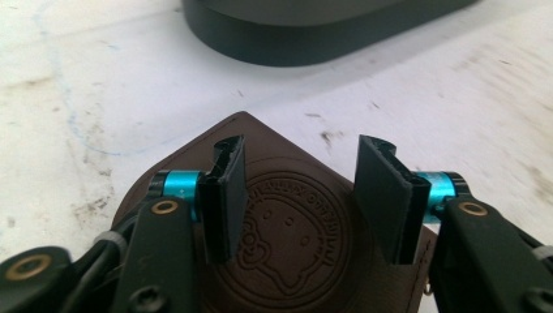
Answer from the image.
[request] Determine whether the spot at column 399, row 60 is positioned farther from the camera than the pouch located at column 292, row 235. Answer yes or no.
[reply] Yes
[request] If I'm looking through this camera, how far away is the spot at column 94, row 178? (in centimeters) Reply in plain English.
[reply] I'd say 13.7 cm.
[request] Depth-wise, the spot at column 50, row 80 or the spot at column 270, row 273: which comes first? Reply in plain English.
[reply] The spot at column 270, row 273 is nearer.
